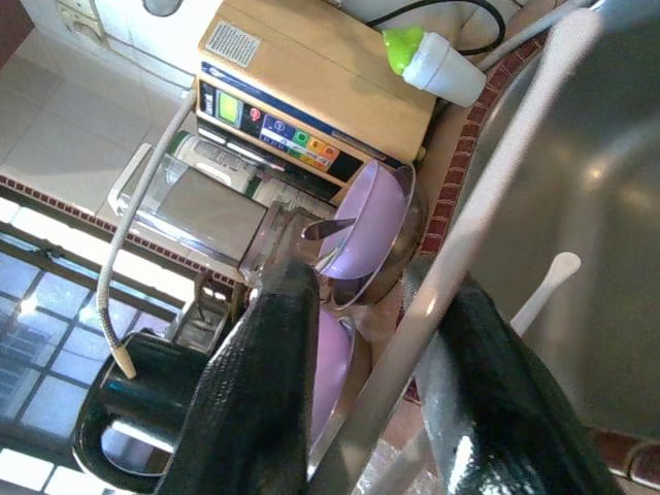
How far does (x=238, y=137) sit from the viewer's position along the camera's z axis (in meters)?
0.586

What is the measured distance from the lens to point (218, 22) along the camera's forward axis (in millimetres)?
446

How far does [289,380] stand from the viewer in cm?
6.1

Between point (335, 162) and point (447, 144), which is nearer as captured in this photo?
point (447, 144)

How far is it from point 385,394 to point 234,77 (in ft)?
1.477

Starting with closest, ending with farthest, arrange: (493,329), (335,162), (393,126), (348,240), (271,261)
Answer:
(493,329) < (348,240) < (393,126) < (335,162) < (271,261)

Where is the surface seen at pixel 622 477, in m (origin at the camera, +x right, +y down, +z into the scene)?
(0.094, 0.076, 0.134)

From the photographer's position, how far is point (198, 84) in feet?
1.622

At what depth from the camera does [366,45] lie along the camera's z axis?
49.4 cm

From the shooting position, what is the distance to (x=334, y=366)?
14.42 inches

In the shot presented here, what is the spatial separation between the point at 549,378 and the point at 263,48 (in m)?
0.467

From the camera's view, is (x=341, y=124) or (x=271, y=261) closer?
(x=341, y=124)

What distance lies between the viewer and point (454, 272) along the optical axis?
0.075 metres

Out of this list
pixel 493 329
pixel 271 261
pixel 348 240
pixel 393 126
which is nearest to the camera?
pixel 493 329

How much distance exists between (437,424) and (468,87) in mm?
420

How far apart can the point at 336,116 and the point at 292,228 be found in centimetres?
20.2

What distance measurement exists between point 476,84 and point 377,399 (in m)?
0.424

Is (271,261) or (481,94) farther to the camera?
(271,261)

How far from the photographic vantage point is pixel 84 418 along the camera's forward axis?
0.547m

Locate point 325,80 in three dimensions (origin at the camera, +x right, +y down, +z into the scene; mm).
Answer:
(-5, -180, 464)

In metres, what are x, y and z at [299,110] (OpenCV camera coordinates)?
(-0.034, -0.147, 0.466)

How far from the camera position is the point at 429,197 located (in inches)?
17.10

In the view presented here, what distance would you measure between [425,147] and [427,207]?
12.3 centimetres
